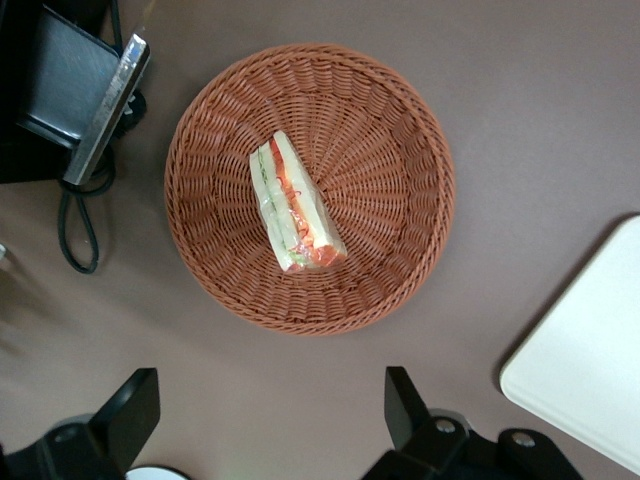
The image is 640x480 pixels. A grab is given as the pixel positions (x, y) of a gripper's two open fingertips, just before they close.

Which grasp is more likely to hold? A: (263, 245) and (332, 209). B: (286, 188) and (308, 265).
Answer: A

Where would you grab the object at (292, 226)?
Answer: [[259, 241], [329, 205]]

